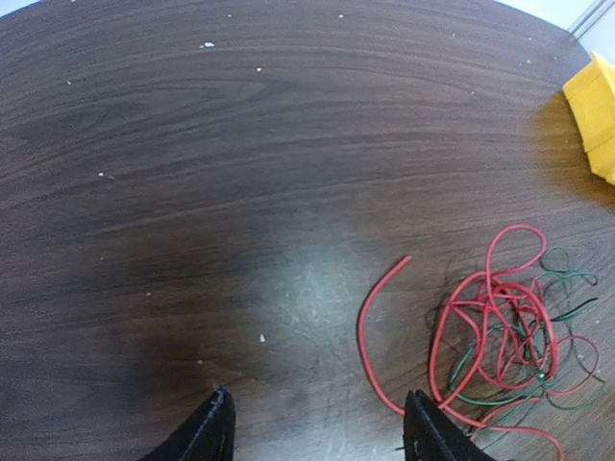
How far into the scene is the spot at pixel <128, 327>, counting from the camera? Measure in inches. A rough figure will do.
About 6 in.
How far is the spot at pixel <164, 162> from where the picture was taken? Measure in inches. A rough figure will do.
About 8 in.
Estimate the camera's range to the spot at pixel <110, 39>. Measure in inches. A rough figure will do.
About 9 in.
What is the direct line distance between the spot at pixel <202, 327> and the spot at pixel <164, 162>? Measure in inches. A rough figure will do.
About 4 in.
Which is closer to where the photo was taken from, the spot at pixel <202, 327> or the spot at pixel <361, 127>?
The spot at pixel <202, 327>.
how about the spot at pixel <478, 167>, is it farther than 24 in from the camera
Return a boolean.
False
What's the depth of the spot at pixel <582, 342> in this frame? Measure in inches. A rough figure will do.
About 9 in.
